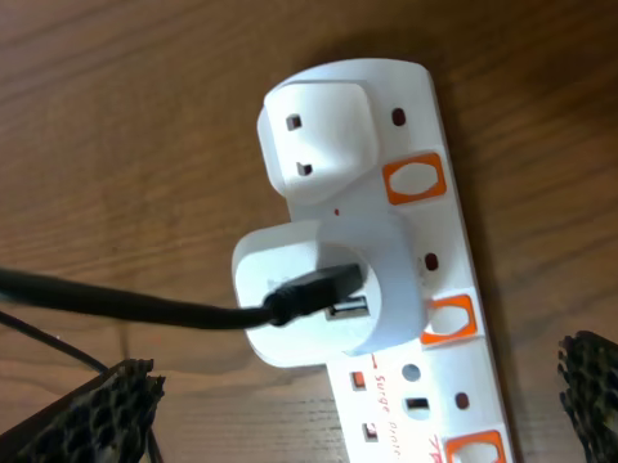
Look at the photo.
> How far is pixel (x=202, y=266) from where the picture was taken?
Pixel (x=202, y=266) sits about 0.222 metres away.
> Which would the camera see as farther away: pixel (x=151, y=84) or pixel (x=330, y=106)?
I think pixel (x=151, y=84).
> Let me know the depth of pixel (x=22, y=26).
Maybe 0.254 metres.
